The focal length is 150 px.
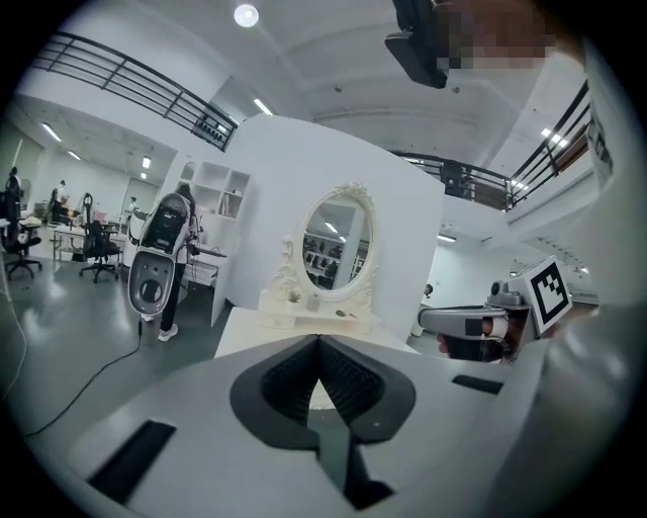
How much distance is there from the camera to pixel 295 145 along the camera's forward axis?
179.7 cm

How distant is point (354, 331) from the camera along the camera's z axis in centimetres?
83.5

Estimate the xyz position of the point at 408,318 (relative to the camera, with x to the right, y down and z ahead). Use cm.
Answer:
(70.1, 48.0, 106.7)

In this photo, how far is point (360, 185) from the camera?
31.91 inches

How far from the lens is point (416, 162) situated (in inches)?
113.53

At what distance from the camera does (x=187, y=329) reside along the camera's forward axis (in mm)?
1232

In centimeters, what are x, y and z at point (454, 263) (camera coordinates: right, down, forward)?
(316.8, 13.7, 293.4)

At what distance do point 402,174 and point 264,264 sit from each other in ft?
5.639

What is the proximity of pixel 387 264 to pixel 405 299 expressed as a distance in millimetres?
315

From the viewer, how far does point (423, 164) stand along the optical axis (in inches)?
108.93

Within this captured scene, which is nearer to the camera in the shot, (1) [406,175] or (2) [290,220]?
(1) [406,175]

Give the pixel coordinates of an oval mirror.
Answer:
(337, 245)

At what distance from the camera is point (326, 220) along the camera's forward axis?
83.4 cm

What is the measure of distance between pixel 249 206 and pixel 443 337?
2.321 metres

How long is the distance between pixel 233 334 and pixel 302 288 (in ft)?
1.301

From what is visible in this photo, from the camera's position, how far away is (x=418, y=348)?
2.237 meters

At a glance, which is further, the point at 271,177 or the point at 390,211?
the point at 271,177

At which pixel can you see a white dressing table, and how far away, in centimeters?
[265,330], 61.5 centimeters

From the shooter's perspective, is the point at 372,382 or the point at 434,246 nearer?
the point at 372,382
